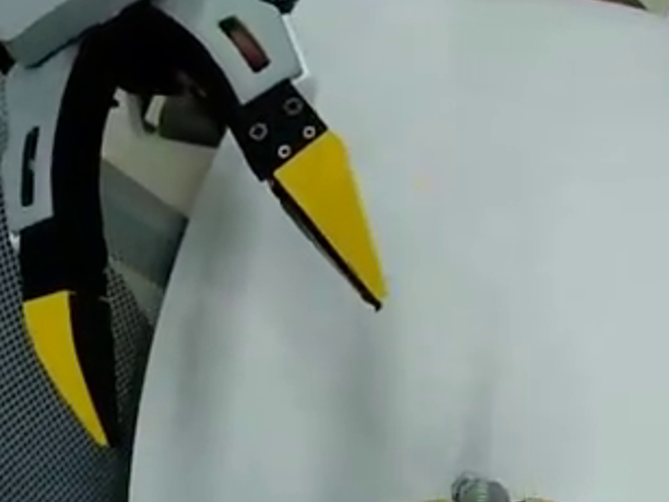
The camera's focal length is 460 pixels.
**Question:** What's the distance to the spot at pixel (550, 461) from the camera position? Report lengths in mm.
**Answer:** That's 174 mm.

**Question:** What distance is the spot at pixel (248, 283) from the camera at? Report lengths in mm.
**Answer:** It's about 253 mm away.

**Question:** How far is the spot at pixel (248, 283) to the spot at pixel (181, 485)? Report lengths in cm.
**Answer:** It's about 11.5 cm.

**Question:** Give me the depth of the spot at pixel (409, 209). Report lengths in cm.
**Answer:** Depth: 25.1 cm.

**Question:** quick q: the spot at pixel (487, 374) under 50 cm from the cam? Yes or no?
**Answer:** Yes

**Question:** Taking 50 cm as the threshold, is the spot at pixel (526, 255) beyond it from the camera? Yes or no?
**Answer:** No

